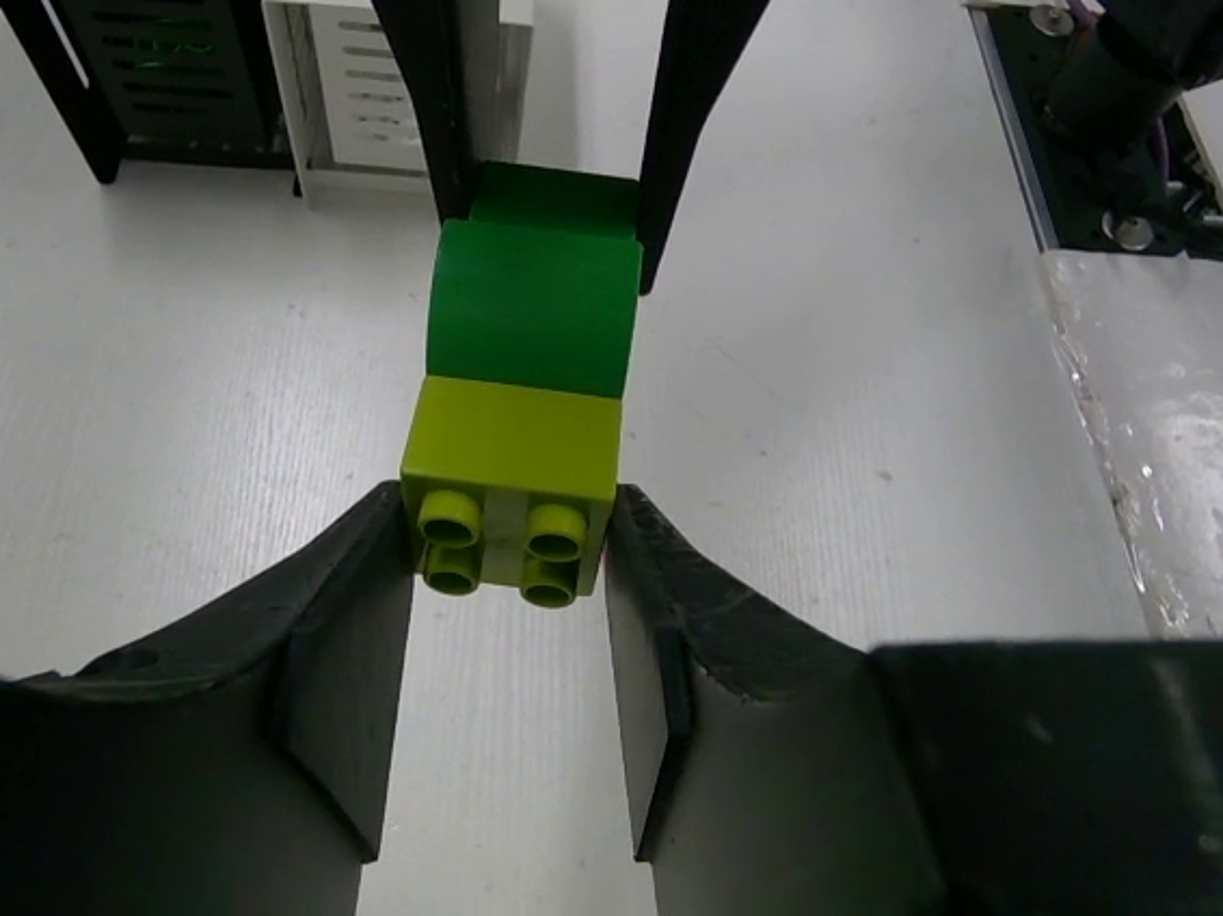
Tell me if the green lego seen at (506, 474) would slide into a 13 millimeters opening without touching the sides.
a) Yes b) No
b) No
